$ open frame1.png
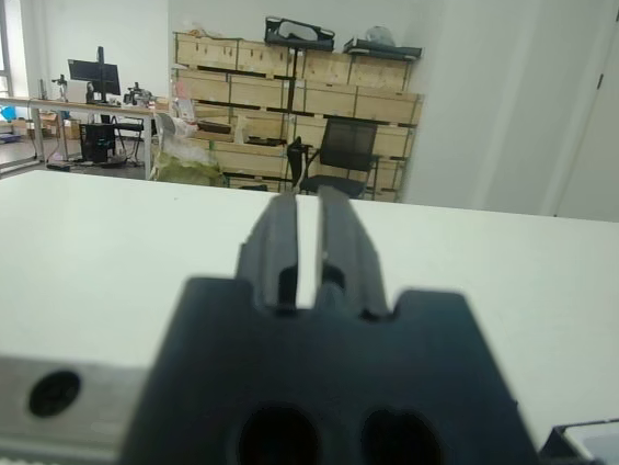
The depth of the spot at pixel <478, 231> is fifty-eight centimetres.
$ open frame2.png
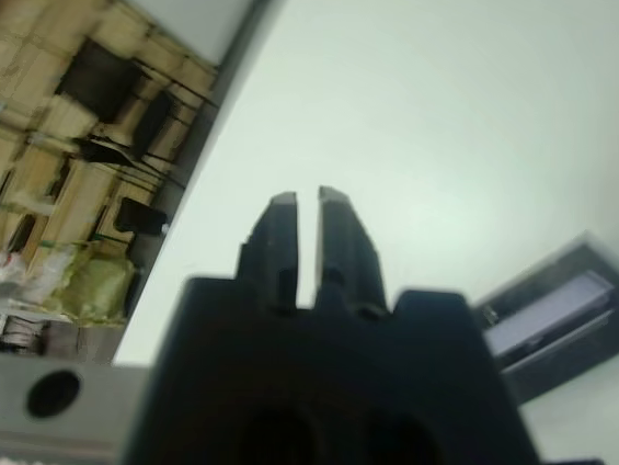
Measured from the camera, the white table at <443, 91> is twenty-eight centimetres away.
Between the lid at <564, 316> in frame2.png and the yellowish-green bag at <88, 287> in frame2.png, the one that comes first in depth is the lid.
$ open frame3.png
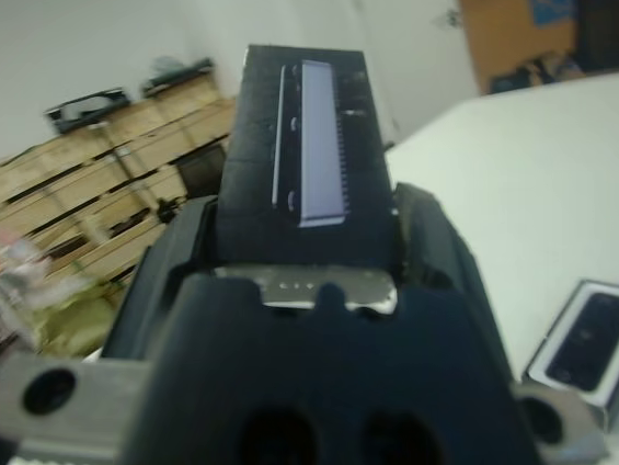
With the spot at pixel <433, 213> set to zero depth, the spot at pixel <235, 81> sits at two hundred seventeen centimetres.
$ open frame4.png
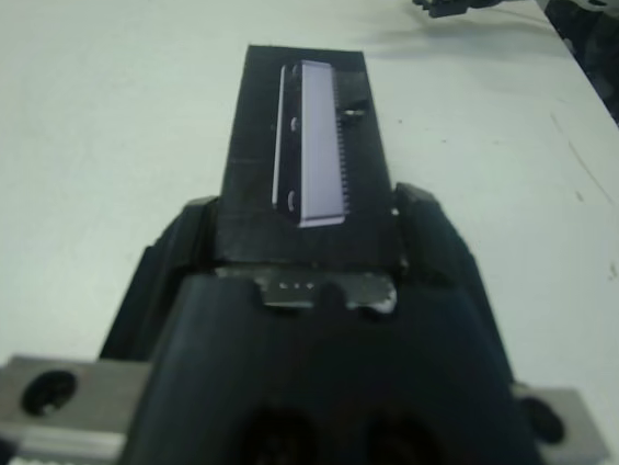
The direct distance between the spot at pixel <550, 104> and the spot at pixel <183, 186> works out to twenty-eight centimetres.
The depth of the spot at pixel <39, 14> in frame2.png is one hundred sixty-two centimetres.
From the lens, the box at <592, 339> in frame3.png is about twenty-one centimetres away.
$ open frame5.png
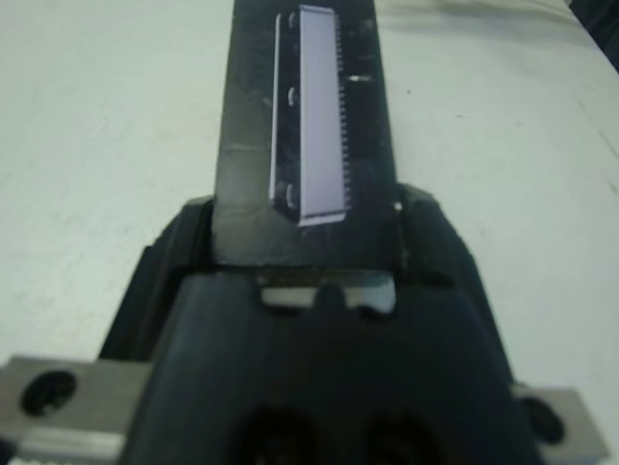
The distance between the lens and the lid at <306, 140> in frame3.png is eleven centimetres.
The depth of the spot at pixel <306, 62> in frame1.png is two hundred thirty-three centimetres.
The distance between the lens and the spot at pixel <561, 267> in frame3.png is twenty-nine centimetres.
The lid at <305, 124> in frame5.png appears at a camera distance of ten centimetres.
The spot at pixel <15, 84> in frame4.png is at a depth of nineteen centimetres.
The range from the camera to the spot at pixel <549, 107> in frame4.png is twenty-five centimetres.
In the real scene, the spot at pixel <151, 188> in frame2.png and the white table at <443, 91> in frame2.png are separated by two hundred twenty-three centimetres, point to point.
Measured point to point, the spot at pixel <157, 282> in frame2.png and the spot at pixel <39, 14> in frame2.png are two hundred five centimetres apart.
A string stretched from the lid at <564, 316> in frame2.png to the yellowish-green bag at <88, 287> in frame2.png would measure two hundred six centimetres.
